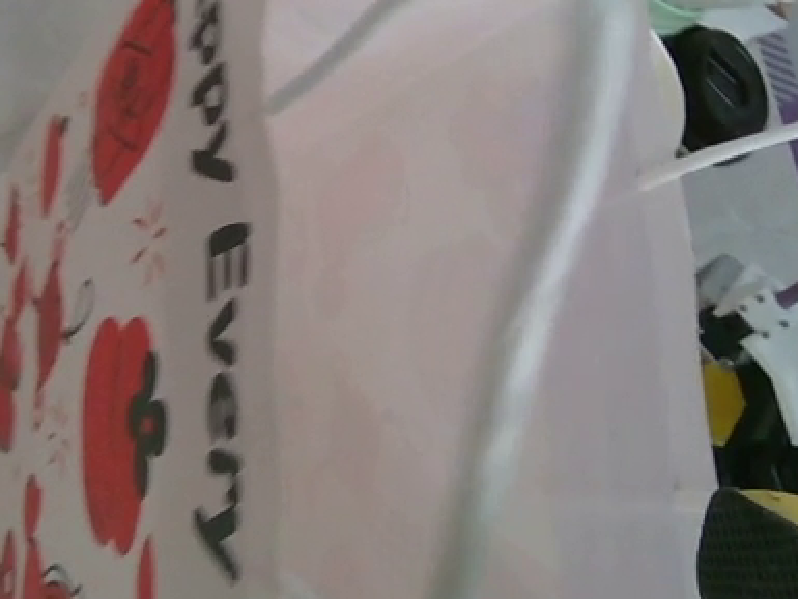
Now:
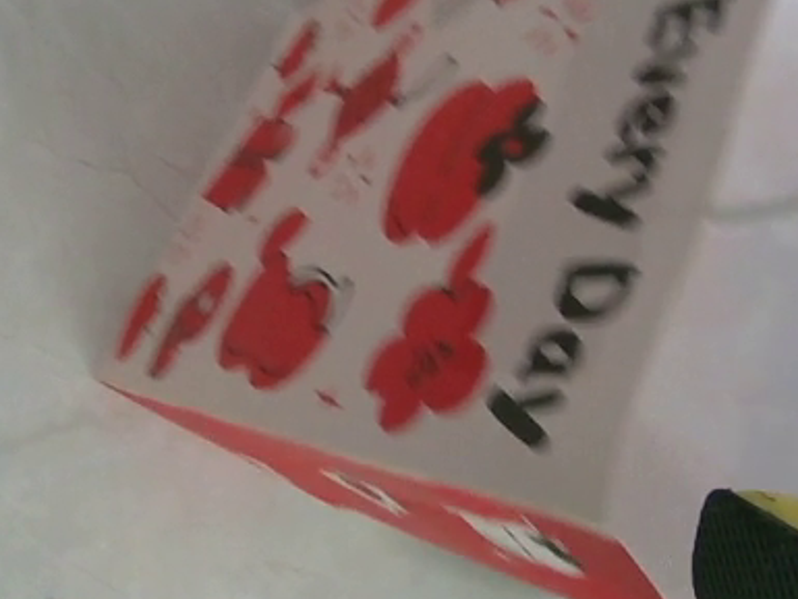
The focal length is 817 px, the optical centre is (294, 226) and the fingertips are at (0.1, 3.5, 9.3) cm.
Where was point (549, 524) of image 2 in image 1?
out of view
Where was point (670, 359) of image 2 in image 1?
out of view
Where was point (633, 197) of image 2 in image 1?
[232, 533]
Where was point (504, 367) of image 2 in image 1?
out of view
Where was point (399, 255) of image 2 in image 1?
[103, 563]
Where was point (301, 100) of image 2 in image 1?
[21, 306]
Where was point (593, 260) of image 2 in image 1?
out of view
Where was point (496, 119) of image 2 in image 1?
[132, 380]
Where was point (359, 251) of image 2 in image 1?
[79, 548]
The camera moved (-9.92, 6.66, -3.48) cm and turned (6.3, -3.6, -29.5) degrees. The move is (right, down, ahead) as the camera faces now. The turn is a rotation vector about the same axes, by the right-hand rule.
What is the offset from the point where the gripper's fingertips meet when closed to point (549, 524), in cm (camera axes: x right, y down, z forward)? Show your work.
Match in image 1: out of view, so can't triangulate
Estimated depth ~ 14.3 cm
Right of the camera = (x - centre x) * depth / focal length = (549 - 294) * 14.3 / 817 = 4.5 cm
Down from the camera = (y - centre y) * depth / focal length = (524 - 226) * 14.3 / 817 = 5.2 cm
From the fingertips = (right, down, depth) - fingertips = (4.5, 5.2, 14.3) - (0.1, 3.5, 9.3) = (4.4, 1.7, 5.0) cm
Would closing now pinch that exact spot? no
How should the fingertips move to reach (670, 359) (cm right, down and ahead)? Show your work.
Match in image 1: out of view, so can't triangulate
Estimated depth ~ 14.4 cm
Right of the camera = (x - centre x) * depth / focal length = (670 - 294) * 14.4 / 817 = 6.6 cm
Down from the camera = (y - centre y) * depth / focal length = (359 - 226) * 14.4 / 817 = 2.3 cm
From the fingertips = (right, down, depth) - fingertips = (6.6, 2.3, 14.4) - (0.1, 3.5, 9.3) = (6.5, -1.2, 5.1) cm
Would closing now pinch that exact spot? no
